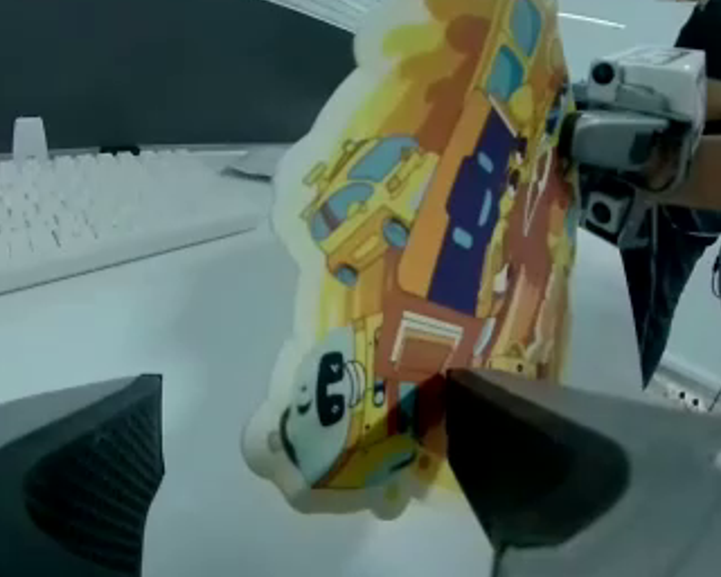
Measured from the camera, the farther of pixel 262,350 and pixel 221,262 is pixel 221,262.
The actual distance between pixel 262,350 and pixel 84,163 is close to 0.23 m.
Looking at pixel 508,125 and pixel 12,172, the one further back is pixel 12,172.
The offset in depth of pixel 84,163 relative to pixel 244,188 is -0.16 m.
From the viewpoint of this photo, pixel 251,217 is 0.28 m away.
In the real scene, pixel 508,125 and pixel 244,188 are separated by 0.34 m, point to point.
